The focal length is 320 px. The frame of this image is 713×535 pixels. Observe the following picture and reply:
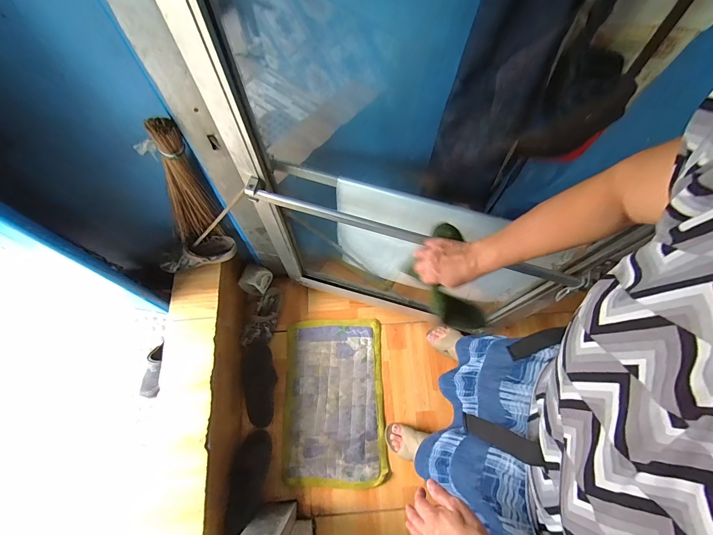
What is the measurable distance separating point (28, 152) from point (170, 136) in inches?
17.91

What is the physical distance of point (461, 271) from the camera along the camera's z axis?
0.523 meters

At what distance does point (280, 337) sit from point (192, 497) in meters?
0.550

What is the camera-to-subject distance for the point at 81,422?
3.462ft

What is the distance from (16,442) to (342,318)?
124.0 cm

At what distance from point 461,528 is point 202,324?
88.4 centimetres

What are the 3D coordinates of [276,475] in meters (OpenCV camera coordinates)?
(-0.270, 0.700, 1.086)

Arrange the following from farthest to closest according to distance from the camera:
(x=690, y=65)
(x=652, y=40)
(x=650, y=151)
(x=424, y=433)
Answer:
1. (x=424, y=433)
2. (x=690, y=65)
3. (x=652, y=40)
4. (x=650, y=151)

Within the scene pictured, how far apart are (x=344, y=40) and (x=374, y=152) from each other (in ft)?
3.019

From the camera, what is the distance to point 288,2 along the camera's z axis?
1486 mm

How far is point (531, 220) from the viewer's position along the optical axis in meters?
0.448

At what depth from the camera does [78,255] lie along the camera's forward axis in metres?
0.726

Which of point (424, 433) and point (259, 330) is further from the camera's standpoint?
point (259, 330)

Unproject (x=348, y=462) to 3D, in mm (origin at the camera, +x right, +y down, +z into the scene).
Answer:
(-27, 674, 1113)

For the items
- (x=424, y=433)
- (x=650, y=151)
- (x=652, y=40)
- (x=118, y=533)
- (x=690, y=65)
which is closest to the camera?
(x=650, y=151)

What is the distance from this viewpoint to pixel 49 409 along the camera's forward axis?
1.130m

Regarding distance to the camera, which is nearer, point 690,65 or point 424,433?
point 690,65

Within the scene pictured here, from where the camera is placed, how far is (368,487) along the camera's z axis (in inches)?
42.47

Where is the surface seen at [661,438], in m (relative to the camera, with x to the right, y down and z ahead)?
(0.192, 0.108, 0.204)

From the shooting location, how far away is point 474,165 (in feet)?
2.315

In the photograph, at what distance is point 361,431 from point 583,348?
3.375 feet

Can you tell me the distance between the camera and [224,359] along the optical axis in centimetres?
106.8

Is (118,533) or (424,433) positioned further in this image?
(424,433)
